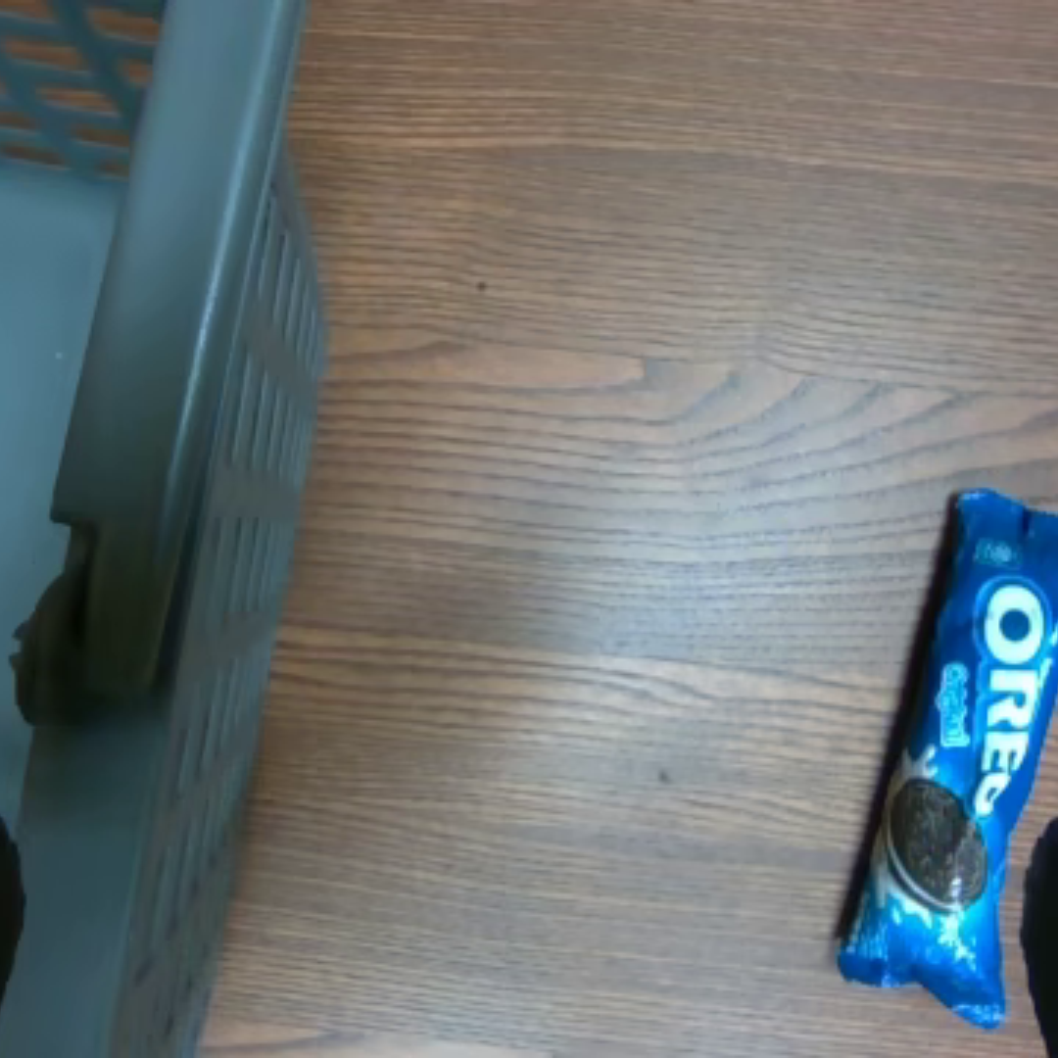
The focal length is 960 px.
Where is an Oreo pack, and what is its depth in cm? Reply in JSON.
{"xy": [1038, 559], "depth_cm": 36.2}
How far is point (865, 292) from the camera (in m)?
0.396
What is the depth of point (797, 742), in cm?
39.1
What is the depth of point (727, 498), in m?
0.392
